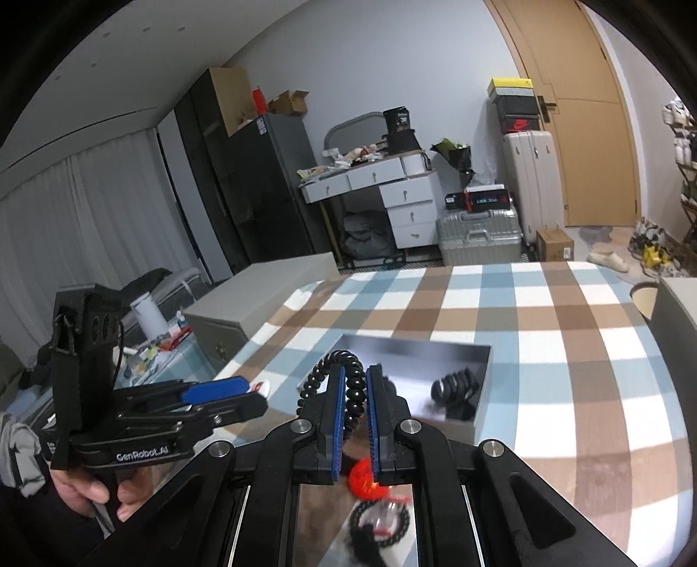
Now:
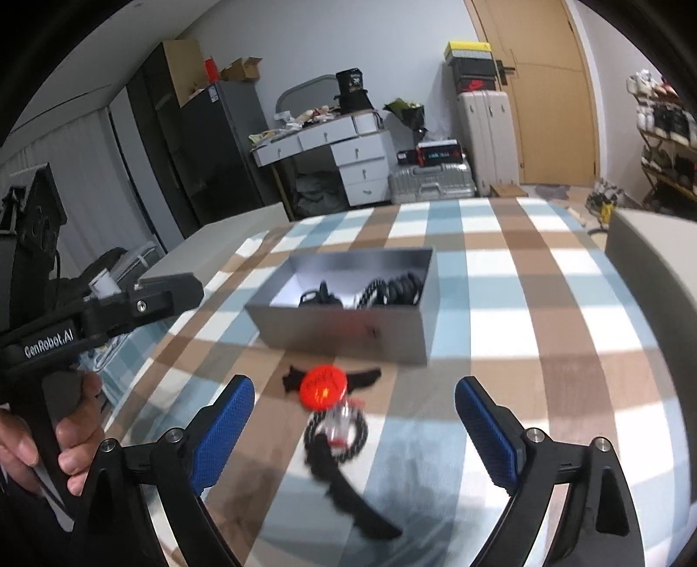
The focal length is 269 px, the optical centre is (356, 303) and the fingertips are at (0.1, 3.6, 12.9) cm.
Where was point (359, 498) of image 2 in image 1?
out of view
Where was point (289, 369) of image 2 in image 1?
[341, 455]
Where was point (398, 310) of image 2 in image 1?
[455, 422]
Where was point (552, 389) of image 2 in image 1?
[581, 489]
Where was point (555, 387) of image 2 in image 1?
[585, 487]
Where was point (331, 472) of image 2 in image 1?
[373, 556]
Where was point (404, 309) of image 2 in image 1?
[461, 420]
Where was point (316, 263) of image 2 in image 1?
[370, 344]
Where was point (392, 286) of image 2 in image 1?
[447, 382]
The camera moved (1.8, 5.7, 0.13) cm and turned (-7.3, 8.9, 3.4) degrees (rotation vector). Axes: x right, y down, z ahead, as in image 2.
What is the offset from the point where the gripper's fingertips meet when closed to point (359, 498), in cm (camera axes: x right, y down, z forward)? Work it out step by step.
Same point in image 1: out of view, so can't triangulate
Depth ≈ 13.6 cm
Right of the camera ≈ 0.2 cm
Down from the camera ≈ 12.2 cm
Offset = (right, down, depth) - fingertips = (0.2, 12.2, 13.6) - (0.1, 3.6, 12.9) = (0.1, 8.6, 0.7) cm
Would closing now pinch that exact spot? no
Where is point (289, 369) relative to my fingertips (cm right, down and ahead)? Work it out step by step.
Same point in image 1: (341, 455)
Lens distortion: too large to triangulate
Depth ≈ 25.0 cm
Right of the camera ≈ -6.5 cm
Down from the camera ≈ 6.4 cm
Offset = (right, down, depth) - fingertips = (-6.5, 6.4, 25.0) - (0.1, 3.6, 12.9) = (-6.6, 2.8, 12.1) cm
Would closing now pinch that exact spot? no
